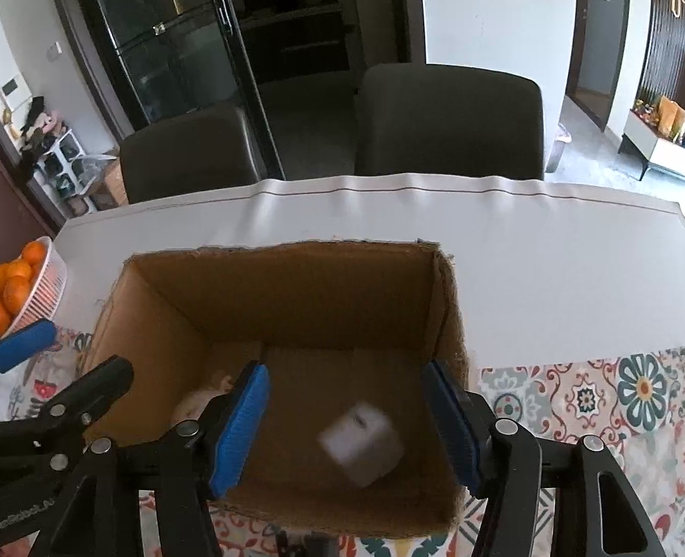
[request] how far is the spot at (417, 250) from the spot at (531, 284) in real life
A rough figure will do. Reply in plain English.
[reply] Roughly 220 millimetres.
[request] What's the camera depth reading for the spot at (314, 84)? A rough figure will do. Reply in plain English.
[reply] That's 2577 millimetres.
[request] Need to know the nearer one: the spot at (417, 250) or the spot at (177, 173). Reply in plain English.
[reply] The closer one is the spot at (417, 250).
[request] How far is the spot at (587, 191) from where the picture was taken? A rough figure will do. Reply in plain English.
[reply] The depth is 385 millimetres.
